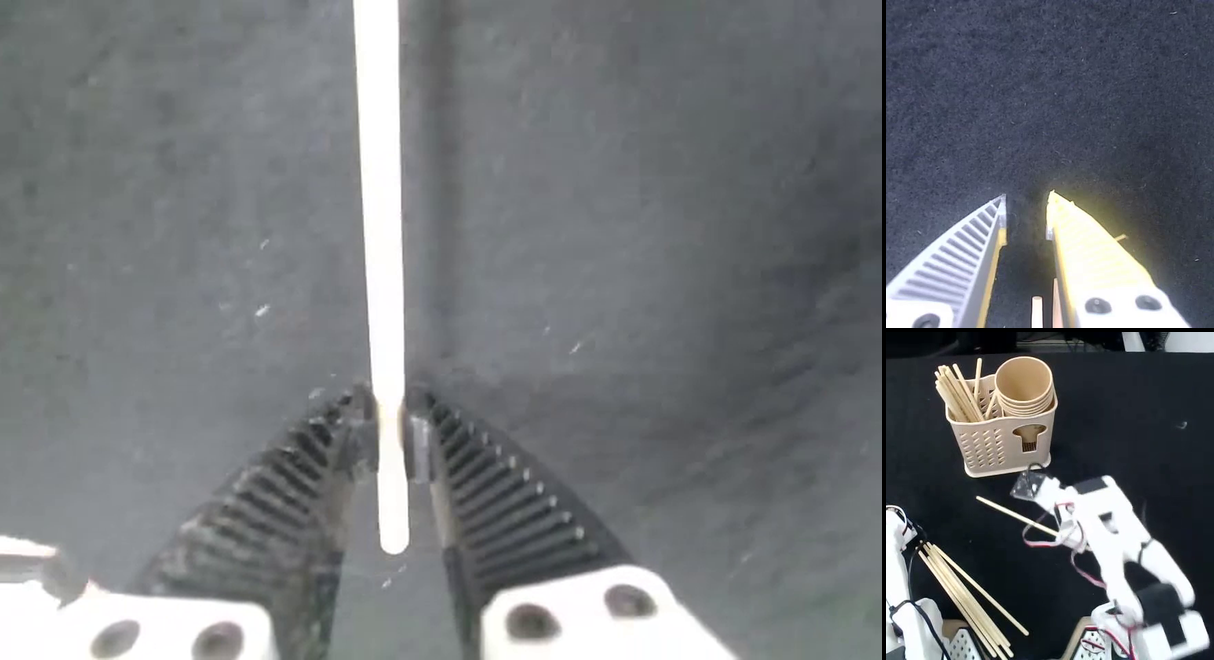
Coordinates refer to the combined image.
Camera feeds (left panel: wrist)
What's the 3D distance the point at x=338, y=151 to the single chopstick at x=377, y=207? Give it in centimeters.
1.4
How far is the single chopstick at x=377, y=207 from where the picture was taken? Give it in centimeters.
11.6
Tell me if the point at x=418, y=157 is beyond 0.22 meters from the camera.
no
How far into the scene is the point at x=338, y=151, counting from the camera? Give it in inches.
4.7
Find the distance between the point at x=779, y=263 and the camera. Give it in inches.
5.0
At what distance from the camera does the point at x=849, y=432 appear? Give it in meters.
0.145
